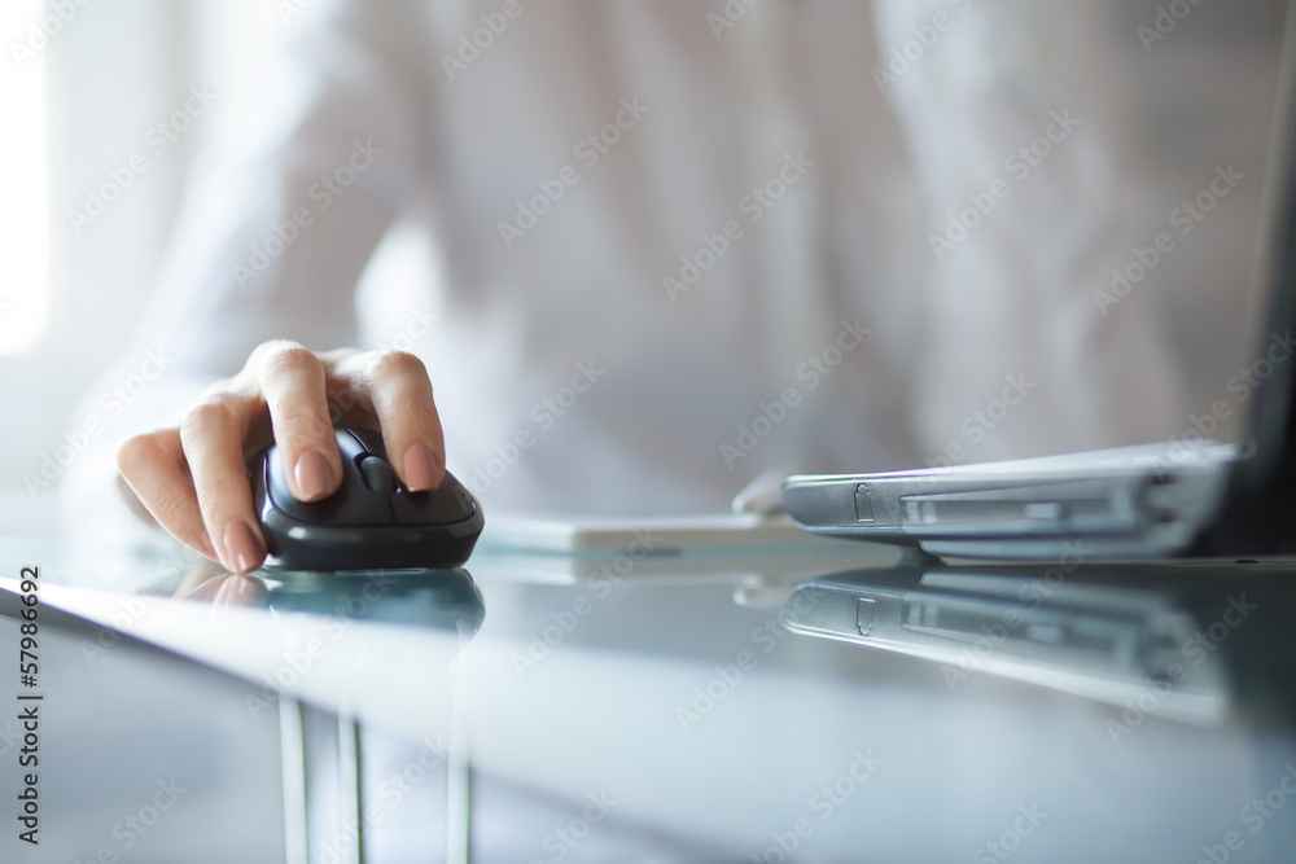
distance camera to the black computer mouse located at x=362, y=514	39.9 centimeters.
